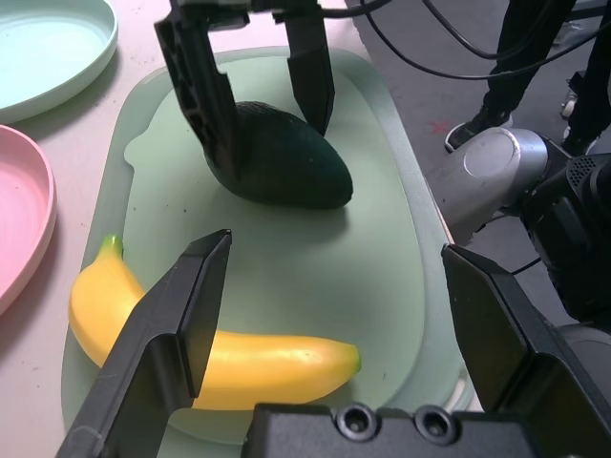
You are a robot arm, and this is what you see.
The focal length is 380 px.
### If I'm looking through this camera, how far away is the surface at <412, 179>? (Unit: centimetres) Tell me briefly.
Relative to the camera, the surface at <412, 179> sits at a depth of 26 centimetres.

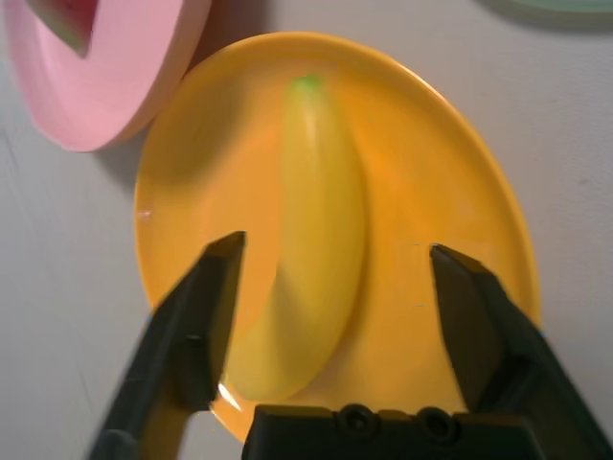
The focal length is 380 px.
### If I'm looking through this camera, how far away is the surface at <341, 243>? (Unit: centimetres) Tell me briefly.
Relative to the camera, the surface at <341, 243> sits at a depth of 15 centimetres.

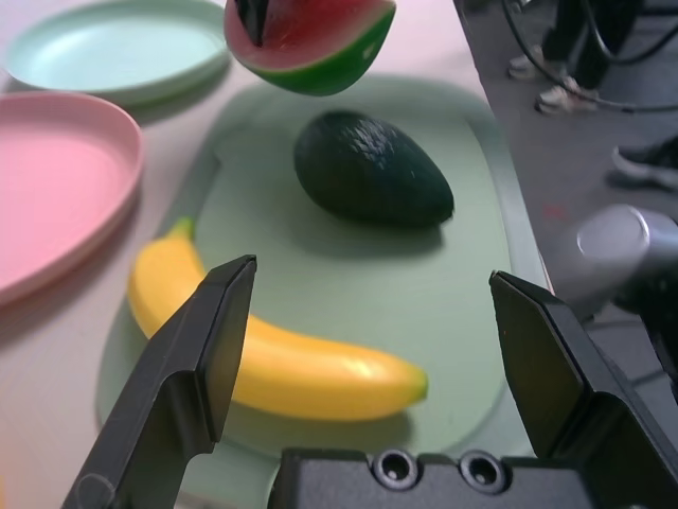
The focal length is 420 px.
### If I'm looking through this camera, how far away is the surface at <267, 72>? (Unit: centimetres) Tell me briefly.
Relative to the camera, the surface at <267, 72> sits at a depth of 26 centimetres.

